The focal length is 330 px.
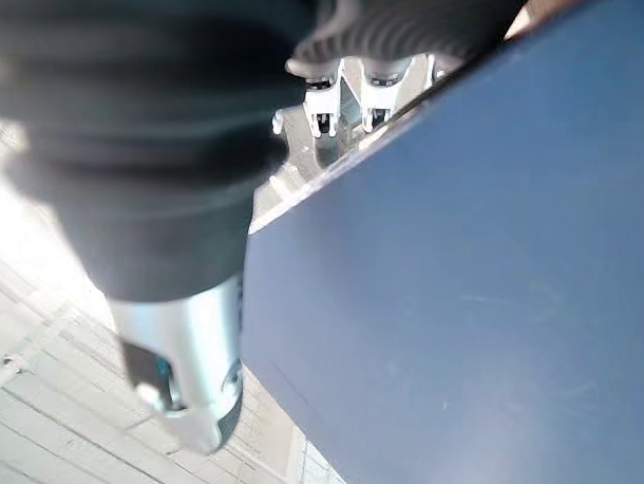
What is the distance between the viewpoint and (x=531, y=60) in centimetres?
5.5

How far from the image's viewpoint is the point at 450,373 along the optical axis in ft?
0.299

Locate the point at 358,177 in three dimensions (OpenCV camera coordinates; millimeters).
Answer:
(8, -15, 77)

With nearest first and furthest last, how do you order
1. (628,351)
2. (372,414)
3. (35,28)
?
(35,28) < (628,351) < (372,414)

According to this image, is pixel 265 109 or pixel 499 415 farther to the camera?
pixel 499 415

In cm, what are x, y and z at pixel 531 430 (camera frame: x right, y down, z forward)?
(5.5, 4.9, 8.7)

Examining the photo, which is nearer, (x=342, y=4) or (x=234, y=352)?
(x=342, y=4)

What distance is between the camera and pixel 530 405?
0.276 feet

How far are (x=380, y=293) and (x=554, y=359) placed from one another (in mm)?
41

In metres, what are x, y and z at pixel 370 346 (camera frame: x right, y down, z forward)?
(0.015, 0.032, 0.101)

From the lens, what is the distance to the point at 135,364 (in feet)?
0.238

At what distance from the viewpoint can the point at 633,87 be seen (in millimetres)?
50

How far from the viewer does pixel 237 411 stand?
0.088 m

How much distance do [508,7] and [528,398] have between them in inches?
3.33

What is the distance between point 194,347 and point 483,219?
2.59 inches

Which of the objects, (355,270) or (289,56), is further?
(355,270)

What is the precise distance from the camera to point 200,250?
60 millimetres

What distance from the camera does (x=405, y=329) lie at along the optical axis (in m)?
0.091

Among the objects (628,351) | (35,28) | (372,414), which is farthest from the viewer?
(372,414)

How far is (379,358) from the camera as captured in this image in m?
0.101

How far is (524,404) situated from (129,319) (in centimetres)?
9.5

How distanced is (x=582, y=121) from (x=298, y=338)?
0.095 meters

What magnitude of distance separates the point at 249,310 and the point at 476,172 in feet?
0.292
